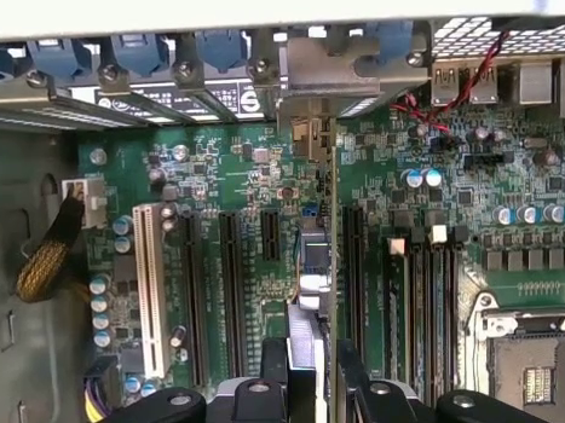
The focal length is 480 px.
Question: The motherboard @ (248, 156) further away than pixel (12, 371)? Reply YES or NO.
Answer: YES

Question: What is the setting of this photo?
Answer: Inside an open computer case

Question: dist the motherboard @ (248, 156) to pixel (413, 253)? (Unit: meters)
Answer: 0.093 meters

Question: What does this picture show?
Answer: It shows a gripper holding a card edge-on above a green circuit board inside an open computer case.

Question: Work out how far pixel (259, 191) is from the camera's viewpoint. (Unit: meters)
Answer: 0.238 meters

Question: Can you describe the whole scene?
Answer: A green circuit board with several long slots, small capacitors and a processor socket sits inside a metal case. Black gripper fingers at the bottom edge reach in around a thin upright card with a metal bracket at its far end. Blue clips line the rear of the case, and a bundle of cables in a braided sleeve runs along the left side.

